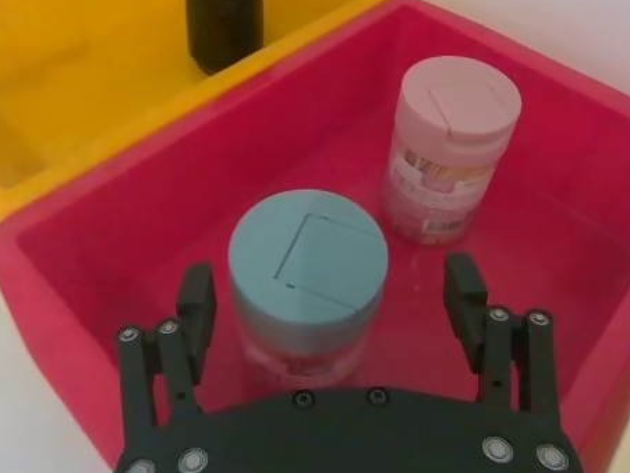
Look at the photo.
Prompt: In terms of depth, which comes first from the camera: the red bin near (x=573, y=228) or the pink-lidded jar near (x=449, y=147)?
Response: The pink-lidded jar is the nearer one.

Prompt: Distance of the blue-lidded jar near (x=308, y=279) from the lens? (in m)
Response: Around 0.160 m.

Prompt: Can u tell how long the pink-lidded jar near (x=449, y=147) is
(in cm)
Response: I make the pink-lidded jar near (x=449, y=147) about 8.5 cm.

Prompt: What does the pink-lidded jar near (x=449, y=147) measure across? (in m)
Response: 0.045 m

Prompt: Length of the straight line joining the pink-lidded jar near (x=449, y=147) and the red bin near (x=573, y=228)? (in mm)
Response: I'd say 105 mm.

